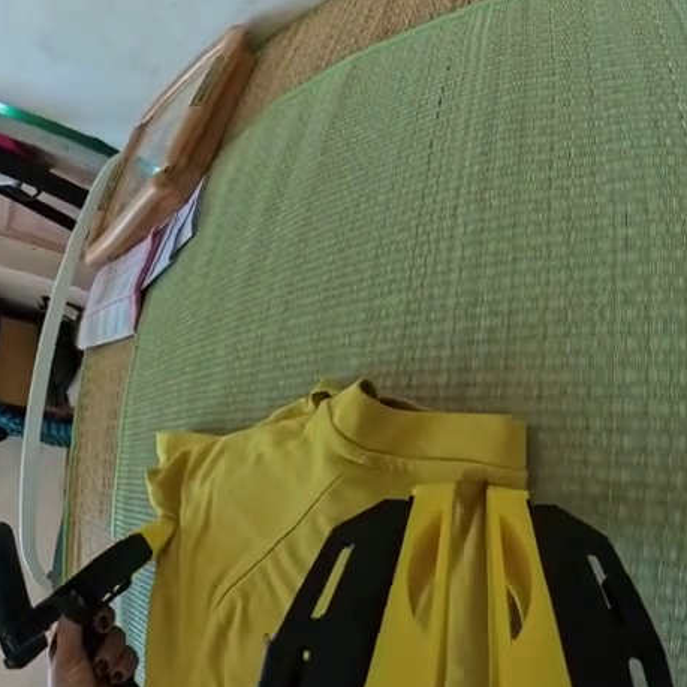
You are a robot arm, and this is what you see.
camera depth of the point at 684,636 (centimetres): 10.4
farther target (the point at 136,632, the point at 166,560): point at 136,632
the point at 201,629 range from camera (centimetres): 29.7
